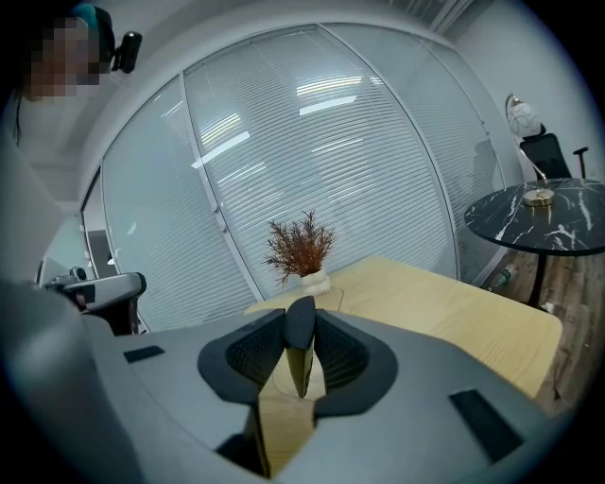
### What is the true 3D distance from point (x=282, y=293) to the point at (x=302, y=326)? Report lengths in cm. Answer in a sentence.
Taking depth into account, point (x=282, y=293) and the point at (x=302, y=326) are 56.3 cm apart.

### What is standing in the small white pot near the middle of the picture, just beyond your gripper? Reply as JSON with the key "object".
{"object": "reddish-brown plant"}

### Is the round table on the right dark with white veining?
Yes, it is.

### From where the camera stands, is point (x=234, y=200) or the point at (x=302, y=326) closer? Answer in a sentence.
Between the point at (x=302, y=326) and point (x=234, y=200), the nearer to the camera turns out to be the point at (x=302, y=326).

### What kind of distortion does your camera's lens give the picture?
Wide-angle fisheye curvature, with dark corners.

